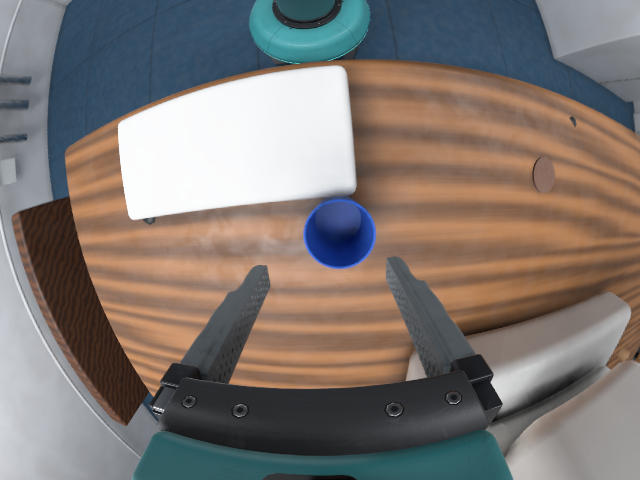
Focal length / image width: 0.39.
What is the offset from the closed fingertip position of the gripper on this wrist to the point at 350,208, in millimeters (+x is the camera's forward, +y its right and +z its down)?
(120, 31, -59)

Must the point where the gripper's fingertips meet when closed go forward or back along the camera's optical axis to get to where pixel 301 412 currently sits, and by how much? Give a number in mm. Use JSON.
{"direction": "back", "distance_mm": 119}

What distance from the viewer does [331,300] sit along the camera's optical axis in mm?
337

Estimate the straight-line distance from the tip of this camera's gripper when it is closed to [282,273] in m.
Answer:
0.171

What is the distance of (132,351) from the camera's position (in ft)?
1.361

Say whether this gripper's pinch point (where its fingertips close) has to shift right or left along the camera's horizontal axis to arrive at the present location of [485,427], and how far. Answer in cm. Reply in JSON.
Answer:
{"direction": "right", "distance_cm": 3.3}

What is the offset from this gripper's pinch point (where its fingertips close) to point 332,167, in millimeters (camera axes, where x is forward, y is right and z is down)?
(68, 7, -93)

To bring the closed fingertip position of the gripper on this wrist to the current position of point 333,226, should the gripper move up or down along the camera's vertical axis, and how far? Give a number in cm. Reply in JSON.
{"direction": "up", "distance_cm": 3.8}

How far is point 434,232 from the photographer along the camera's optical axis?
300 mm

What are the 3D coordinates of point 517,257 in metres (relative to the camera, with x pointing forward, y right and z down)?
(0.304, 0.313, 0.028)

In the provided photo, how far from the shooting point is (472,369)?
6.1cm

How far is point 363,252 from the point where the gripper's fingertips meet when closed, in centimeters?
8.5

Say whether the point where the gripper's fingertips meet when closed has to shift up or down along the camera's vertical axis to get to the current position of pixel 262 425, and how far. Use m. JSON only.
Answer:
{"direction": "down", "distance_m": 0.020}

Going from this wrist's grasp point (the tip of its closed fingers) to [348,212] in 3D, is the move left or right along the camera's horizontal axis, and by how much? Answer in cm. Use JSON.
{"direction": "right", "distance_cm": 2.9}

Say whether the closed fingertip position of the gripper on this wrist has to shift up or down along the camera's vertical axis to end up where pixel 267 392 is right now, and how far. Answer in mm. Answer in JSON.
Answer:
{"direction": "down", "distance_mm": 17}

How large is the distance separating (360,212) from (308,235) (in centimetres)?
7.4

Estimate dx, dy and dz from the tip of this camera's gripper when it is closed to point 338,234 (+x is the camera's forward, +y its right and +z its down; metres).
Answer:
(0.131, 0.018, -0.029)

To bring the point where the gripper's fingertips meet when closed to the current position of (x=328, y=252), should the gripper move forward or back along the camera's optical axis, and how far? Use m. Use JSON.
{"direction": "forward", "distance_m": 0.099}

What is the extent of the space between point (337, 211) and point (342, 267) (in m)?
0.079

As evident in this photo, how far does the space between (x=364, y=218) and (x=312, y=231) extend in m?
0.058
